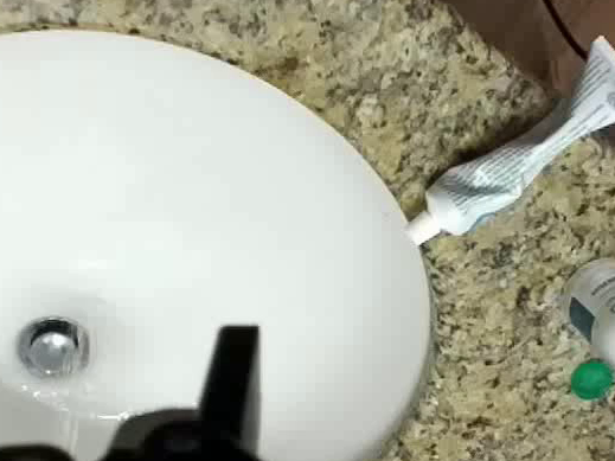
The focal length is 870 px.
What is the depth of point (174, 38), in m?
0.477
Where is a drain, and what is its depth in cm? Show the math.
Pixel: (51, 340)
Endpoints: (18, 347), (89, 347)
Size in pixels = 89 - 18 = 71 px
True size ≈ 4.3 cm
Distance from the camera = focal length * true size / size in pixels = 870 * 4.3 / 71 = 52.7 cm
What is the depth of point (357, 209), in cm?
54.8
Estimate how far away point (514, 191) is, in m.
0.531
